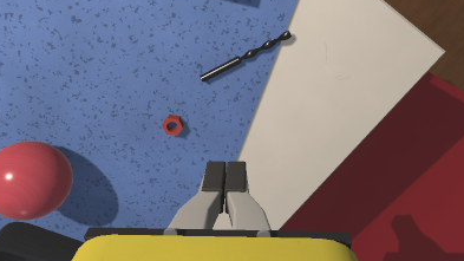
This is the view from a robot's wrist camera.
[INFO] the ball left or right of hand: Left
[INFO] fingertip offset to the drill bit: 1 cm to the right, then 3 cm up, then 12 cm forward
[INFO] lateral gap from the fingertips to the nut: 6 cm to the left
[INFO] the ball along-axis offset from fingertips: 6 cm
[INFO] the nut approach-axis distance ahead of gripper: 12 cm
